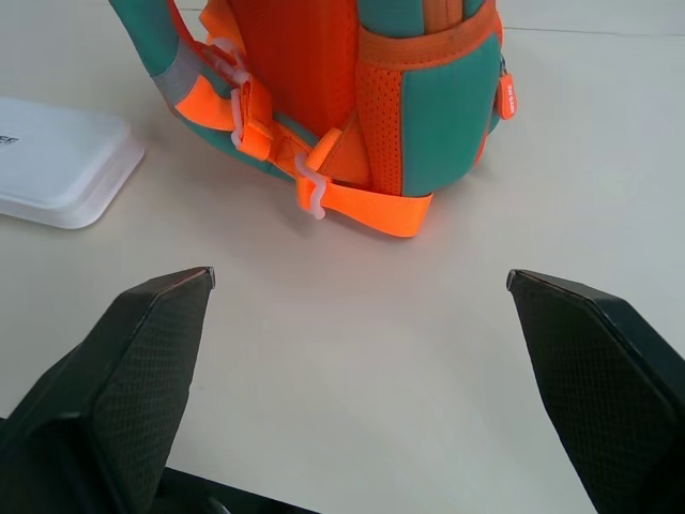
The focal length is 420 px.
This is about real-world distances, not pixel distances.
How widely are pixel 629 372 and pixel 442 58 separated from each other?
0.13 meters

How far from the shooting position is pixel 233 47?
0.23 metres

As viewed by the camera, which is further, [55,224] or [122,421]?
[55,224]

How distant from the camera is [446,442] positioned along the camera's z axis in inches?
6.13

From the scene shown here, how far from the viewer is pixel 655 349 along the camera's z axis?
0.06 meters

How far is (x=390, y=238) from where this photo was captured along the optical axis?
0.730ft

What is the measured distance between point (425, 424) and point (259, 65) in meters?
0.18

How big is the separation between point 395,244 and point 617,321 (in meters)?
0.15

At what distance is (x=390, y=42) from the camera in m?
0.15

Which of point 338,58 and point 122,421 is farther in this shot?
point 338,58

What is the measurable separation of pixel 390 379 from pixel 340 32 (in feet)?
0.45

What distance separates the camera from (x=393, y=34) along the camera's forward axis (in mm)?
149

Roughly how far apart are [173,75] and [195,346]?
0.15 meters

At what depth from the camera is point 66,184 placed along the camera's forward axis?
22.6cm

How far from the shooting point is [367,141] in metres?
0.19

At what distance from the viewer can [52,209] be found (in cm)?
22.3

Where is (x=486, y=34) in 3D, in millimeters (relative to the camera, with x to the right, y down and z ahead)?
(55, -81, 153)

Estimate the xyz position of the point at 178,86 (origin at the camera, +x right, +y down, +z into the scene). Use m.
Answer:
(-0.073, -0.078, 0.192)

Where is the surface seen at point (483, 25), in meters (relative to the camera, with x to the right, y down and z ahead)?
(0.052, -0.083, 0.150)

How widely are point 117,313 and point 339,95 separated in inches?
5.49

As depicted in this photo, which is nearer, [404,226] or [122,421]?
[122,421]

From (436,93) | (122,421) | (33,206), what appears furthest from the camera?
(33,206)

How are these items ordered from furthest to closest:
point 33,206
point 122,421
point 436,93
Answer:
point 33,206 > point 436,93 > point 122,421
